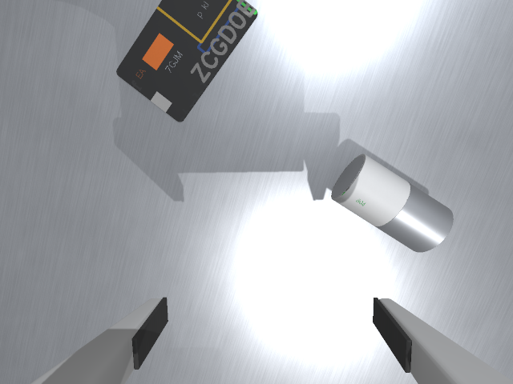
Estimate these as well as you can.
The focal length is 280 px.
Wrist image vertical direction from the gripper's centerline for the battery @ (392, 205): Up.
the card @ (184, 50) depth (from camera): 0.179 meters.
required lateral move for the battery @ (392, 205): Right.
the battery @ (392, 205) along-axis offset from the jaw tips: 0.047 meters.
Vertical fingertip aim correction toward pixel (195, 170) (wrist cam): Up.
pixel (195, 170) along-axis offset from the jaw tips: 0.080 meters.
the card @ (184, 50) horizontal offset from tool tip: 0.054 meters left.
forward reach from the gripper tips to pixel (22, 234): 0.082 meters.
